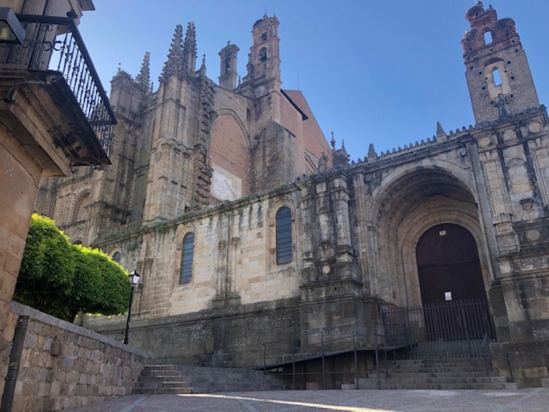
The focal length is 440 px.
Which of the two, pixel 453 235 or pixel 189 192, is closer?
pixel 453 235

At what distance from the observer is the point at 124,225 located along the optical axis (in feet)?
85.4

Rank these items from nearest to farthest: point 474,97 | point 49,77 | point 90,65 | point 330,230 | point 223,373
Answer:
point 49,77 < point 90,65 < point 223,373 < point 330,230 < point 474,97

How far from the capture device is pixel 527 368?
438 inches

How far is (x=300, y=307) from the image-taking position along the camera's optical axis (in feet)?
51.5

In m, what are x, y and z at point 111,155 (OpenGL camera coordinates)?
(-11.01, 3.43, -29.66)

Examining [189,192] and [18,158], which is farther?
[189,192]

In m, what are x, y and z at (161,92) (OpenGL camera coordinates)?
(-7.40, 7.42, -28.81)

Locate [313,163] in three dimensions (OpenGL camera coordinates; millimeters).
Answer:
(3607, 3914, -40594)

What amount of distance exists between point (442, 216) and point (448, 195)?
91 centimetres

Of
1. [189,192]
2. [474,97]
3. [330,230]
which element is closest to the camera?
[330,230]

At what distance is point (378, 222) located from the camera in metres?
16.8

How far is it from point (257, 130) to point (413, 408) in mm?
28468

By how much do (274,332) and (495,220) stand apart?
8.58m

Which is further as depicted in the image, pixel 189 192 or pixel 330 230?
pixel 189 192

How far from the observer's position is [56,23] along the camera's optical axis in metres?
5.90

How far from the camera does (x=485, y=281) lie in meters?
15.9

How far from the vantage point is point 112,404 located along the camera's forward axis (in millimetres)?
8258

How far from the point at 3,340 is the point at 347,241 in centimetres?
1167

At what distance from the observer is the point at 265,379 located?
1414 centimetres

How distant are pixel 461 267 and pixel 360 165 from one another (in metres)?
5.58

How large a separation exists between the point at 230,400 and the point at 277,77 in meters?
28.7

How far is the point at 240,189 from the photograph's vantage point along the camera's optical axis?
31.1 m
